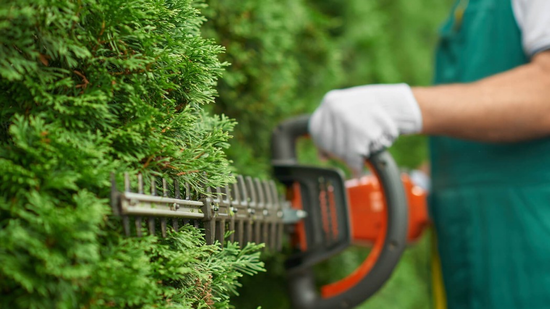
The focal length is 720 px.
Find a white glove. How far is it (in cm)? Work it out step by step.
Pixel: (364, 121)
Edges: (312, 138), (416, 103)
Size in pixels = √((416 − 312)² + (138 − 103)²) = 110 px
True size ≈ 15.0 cm
Distance from the camera = focal length × true size ÷ size in pixels = 720 × 15.0 ÷ 110 = 98.2 cm
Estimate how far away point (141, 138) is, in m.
0.696
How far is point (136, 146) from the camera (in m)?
0.700
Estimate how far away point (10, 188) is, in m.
0.635
